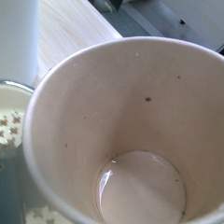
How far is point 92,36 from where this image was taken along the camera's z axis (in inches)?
17.66

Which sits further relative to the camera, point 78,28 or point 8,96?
point 78,28

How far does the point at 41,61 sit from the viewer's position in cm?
37.3

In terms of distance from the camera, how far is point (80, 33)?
0.444m

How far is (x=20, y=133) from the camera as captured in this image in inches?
7.23

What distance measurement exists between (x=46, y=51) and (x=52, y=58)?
0.073 feet

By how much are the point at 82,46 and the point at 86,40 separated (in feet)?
0.072

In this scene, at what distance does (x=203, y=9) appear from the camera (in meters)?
1.343

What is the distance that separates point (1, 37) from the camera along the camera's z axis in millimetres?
216

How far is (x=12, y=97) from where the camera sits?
0.184 metres

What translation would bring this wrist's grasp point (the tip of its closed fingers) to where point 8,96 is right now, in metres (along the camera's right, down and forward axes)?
(-0.104, -0.020, 0.071)

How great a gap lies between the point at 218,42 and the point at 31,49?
1.431 m

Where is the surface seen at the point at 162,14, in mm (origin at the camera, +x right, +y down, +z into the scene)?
(483, -926, 1907)

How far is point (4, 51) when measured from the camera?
0.762 ft

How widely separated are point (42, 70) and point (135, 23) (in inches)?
61.32

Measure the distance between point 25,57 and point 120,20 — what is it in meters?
1.592

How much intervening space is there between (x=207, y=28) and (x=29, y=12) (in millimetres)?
1456

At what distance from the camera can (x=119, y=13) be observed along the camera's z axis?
5.686 ft

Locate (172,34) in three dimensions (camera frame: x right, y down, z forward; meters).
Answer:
(0.532, -0.689, 1.777)

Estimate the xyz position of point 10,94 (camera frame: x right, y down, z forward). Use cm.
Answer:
(-9.1, -1.5, 18.2)

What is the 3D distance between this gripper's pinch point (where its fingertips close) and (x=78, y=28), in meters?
0.398
